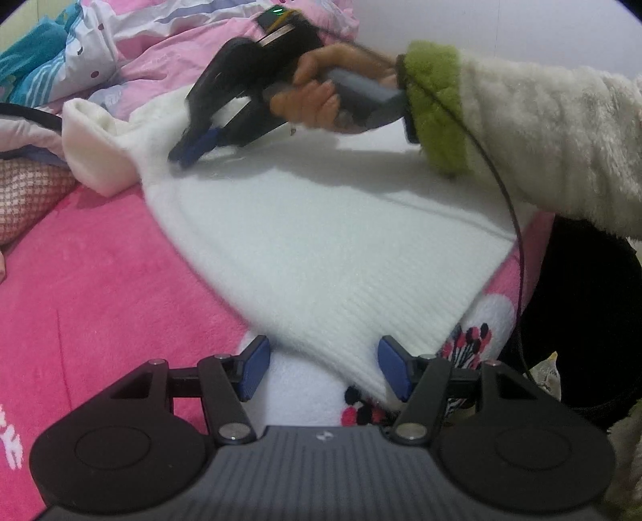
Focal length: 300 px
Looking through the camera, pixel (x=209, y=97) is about 21.2 cm away.
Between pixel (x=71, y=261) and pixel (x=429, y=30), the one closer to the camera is pixel (x=71, y=261).
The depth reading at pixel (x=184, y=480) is 4.4 cm.
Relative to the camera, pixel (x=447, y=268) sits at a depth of 19.4 cm.
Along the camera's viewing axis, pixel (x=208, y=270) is 18.9 cm out.
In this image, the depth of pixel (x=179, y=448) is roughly 5.2 cm.
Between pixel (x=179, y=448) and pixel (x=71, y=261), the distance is 26.5 cm.
